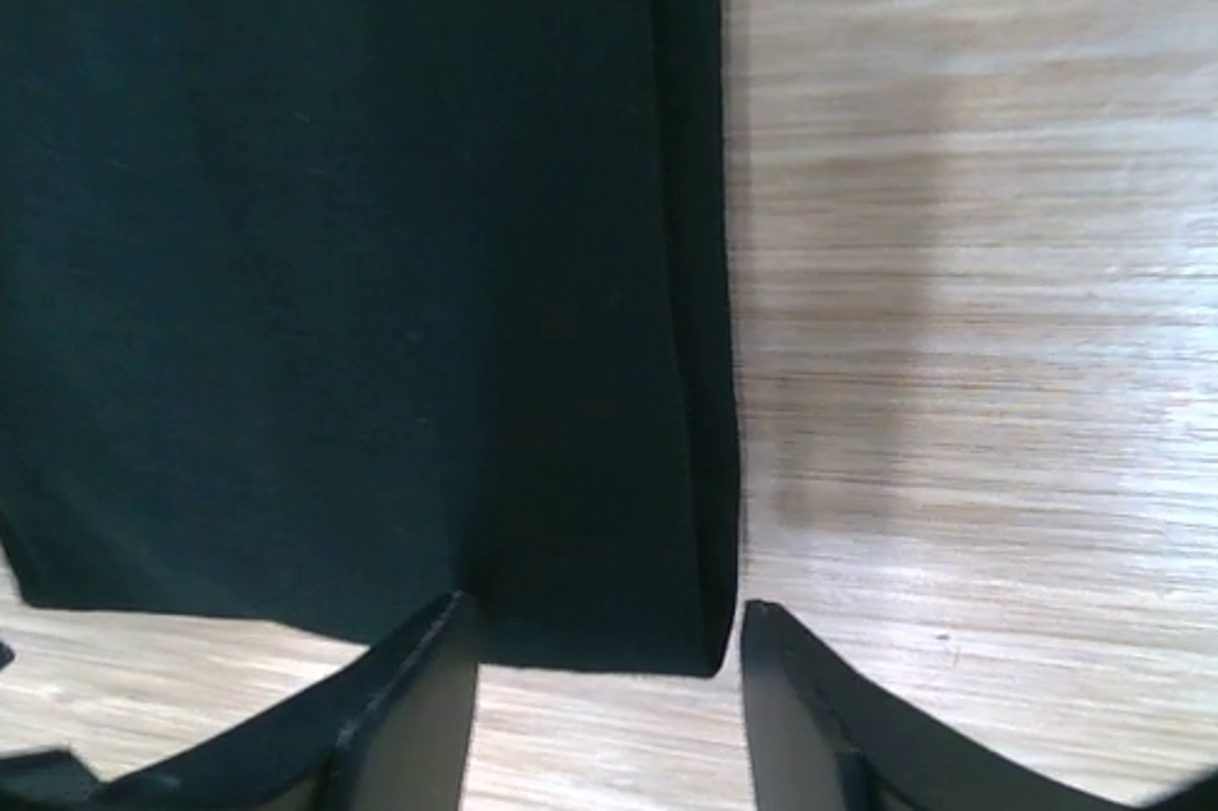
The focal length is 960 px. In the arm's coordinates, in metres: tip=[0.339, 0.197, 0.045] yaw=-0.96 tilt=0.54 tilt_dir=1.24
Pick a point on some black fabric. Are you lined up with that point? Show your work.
Black fabric: at (300, 233)
Spot straight below the gripper: (654, 539)
Gap right in the image: about -0.063 m
Gap up in the image: about 0.051 m
Image right, in the arm's axes = (cos(yaw), sin(yaw)) = (cos(-0.96), sin(-0.96)) = (0.574, -0.819)
Image up, in the arm's axes = (-sin(yaw), cos(yaw)) = (0.819, 0.574)
Move = gap right * image right + gap up * image up = -0.063 * (0.574, -0.819) + 0.051 * (0.819, 0.574) = (0.006, 0.081) m
Goal = tip + move = (0.339, 0.197) + (0.006, 0.081) = (0.345, 0.278) m
Length of the move = sqrt(0.006^2 + 0.081^2) = 0.081 m
Lined up (within 0.02 m)? 0.081 >= 0.02, so no
